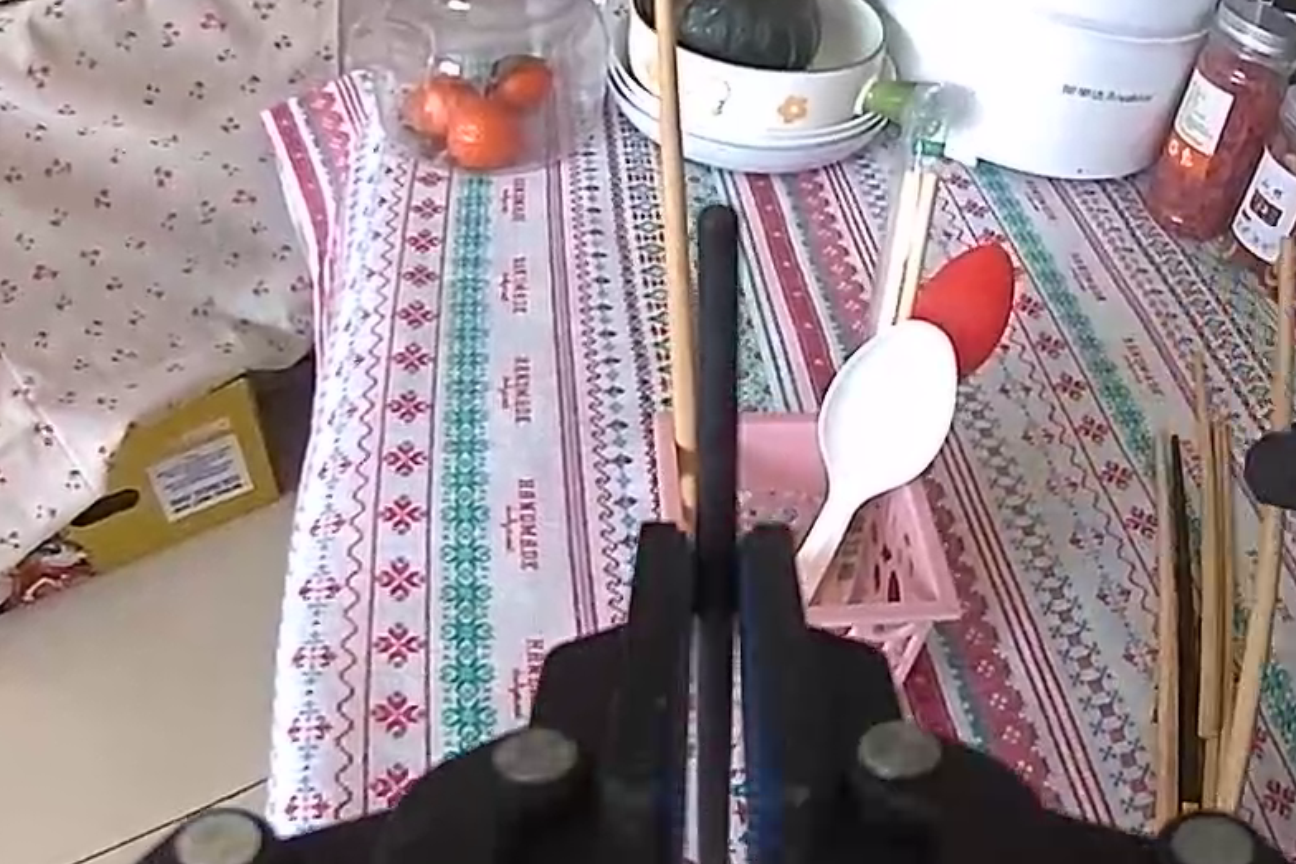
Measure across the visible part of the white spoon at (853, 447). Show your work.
Real size ≈ 3.1 cm
Edge pixels: (820, 417), (898, 488)
Apparent size = √((898 - 820)² + (488 - 417)²) = 105 px
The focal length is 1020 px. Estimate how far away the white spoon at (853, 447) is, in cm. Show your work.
Depth = focal length × real size / apparent size = 1020 × 3.1 / 105 = 30.1 cm
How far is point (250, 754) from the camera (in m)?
0.572
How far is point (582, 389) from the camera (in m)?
0.431
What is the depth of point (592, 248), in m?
0.509
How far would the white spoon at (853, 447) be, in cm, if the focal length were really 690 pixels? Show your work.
Depth = focal length × real size / apparent size = 690 × 3.1 / 105 = 20.4 cm
